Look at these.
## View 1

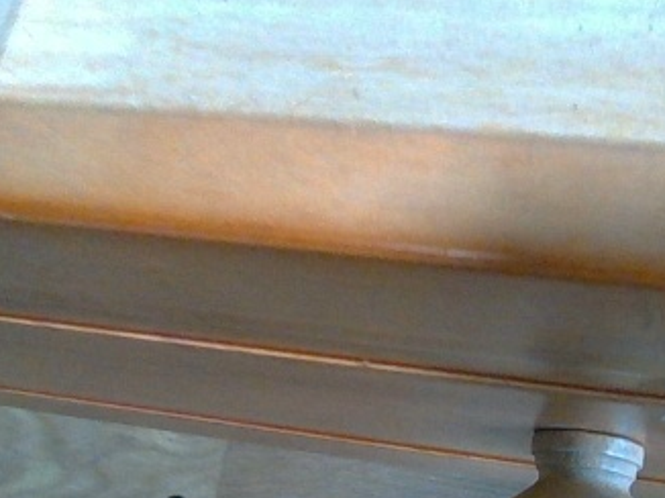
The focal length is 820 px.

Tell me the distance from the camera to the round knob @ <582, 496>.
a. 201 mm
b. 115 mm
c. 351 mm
b. 115 mm
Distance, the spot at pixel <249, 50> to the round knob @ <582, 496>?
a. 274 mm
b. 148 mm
b. 148 mm
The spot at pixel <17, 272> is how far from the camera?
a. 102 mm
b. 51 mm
a. 102 mm
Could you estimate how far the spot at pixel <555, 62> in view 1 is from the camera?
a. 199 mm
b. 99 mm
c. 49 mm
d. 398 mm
a. 199 mm
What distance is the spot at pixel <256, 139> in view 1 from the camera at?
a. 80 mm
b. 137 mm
a. 80 mm
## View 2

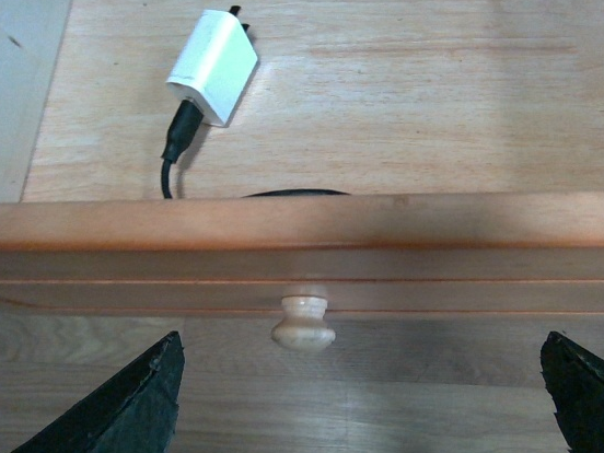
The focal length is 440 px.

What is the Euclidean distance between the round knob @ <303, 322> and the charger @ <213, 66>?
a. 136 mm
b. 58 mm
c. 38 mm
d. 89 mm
a. 136 mm
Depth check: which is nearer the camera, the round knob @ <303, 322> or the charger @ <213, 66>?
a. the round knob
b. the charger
a. the round knob
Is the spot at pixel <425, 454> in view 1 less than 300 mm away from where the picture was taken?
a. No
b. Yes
b. Yes
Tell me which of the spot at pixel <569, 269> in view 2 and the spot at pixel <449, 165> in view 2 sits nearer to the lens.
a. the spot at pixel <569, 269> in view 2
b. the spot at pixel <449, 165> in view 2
a. the spot at pixel <569, 269> in view 2
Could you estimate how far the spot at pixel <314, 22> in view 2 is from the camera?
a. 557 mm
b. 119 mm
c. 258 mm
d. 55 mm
c. 258 mm
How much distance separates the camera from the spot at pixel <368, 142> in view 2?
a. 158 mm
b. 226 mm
b. 226 mm
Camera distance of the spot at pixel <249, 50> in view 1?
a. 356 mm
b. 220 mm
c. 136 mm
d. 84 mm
b. 220 mm
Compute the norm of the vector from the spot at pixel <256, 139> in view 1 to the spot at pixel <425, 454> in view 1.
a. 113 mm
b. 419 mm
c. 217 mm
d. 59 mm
a. 113 mm
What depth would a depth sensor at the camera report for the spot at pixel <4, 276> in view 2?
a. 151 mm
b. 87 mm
a. 151 mm
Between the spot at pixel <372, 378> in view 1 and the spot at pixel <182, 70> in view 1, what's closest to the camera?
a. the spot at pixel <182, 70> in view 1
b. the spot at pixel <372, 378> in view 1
b. the spot at pixel <372, 378> in view 1
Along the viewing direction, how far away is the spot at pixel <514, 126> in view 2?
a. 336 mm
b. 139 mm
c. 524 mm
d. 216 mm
d. 216 mm
